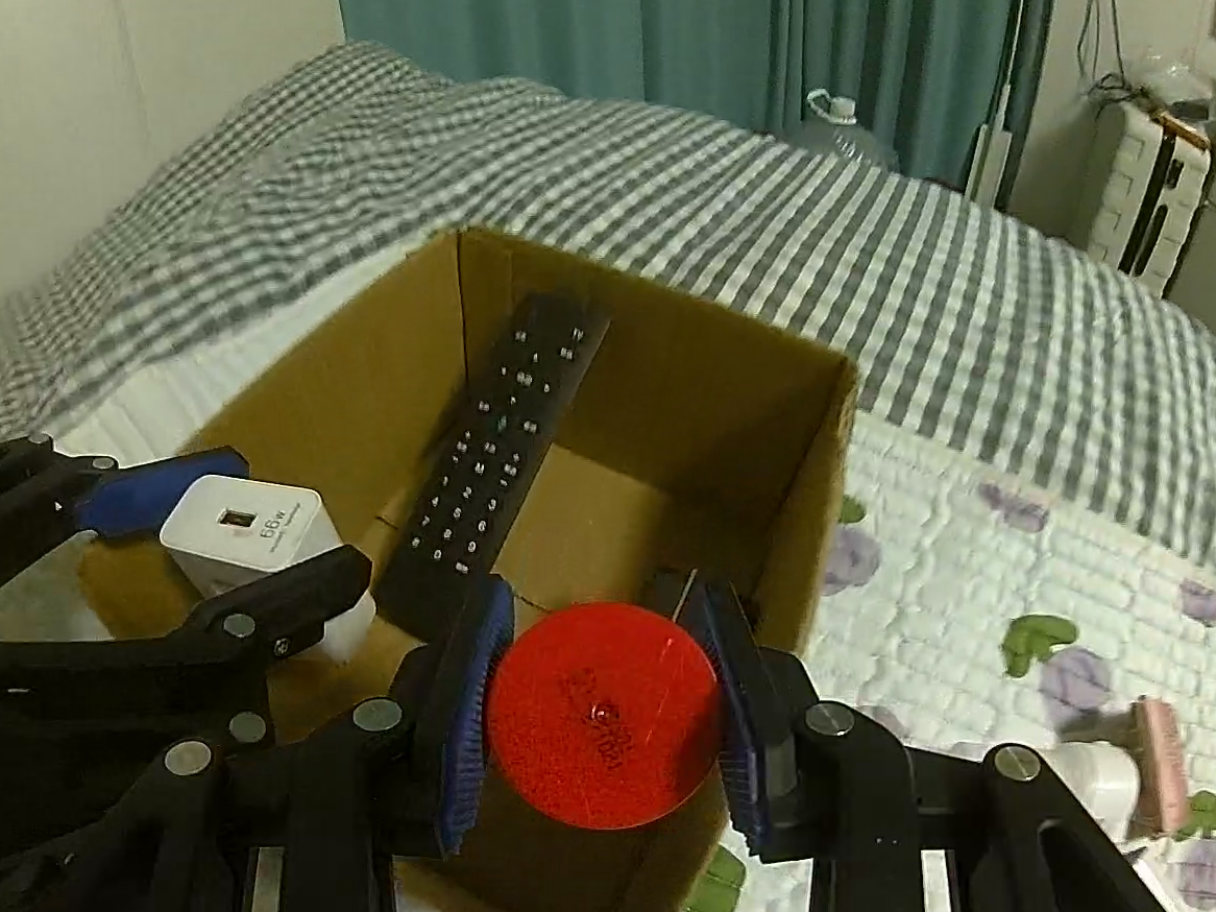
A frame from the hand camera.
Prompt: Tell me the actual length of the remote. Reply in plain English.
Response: The estimated length of the remote is 153 millimeters.

